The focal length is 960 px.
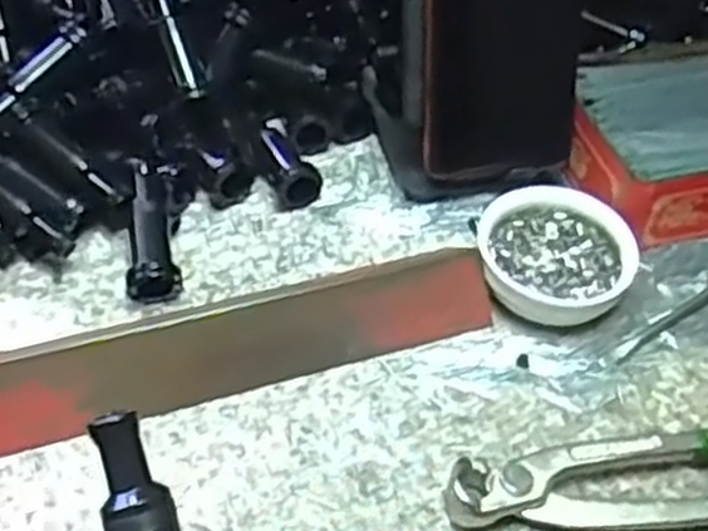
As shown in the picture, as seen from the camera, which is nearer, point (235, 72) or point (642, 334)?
point (642, 334)

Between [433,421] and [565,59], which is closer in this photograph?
[433,421]

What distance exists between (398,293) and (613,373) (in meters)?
0.103

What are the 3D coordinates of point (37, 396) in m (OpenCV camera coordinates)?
(-0.126, 0.052, 0.393)

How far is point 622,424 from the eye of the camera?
1.343 ft

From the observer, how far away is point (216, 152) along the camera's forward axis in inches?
19.49

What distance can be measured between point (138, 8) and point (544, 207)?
0.232 m

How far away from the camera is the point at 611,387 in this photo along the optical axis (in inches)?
16.65

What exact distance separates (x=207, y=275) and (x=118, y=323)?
0.150 feet

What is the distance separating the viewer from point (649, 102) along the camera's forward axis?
49.8 cm

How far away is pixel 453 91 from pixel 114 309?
19.2cm

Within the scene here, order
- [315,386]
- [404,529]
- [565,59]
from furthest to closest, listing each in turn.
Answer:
[565,59], [315,386], [404,529]

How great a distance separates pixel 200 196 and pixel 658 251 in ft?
0.760

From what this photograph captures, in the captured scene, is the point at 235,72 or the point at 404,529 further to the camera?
the point at 235,72

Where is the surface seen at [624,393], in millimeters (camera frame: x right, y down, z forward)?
(119, 56, 421)

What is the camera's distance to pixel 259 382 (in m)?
0.415

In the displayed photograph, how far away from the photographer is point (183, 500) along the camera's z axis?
1.236 feet

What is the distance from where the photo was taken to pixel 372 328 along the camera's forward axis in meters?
0.430

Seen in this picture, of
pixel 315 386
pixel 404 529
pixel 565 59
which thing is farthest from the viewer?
pixel 565 59

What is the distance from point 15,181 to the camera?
45.4 centimetres

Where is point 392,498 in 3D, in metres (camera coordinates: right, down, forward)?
(0.015, 0.091, 0.381)

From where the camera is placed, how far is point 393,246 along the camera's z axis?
47.3 cm

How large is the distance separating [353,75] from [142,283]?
0.184 m
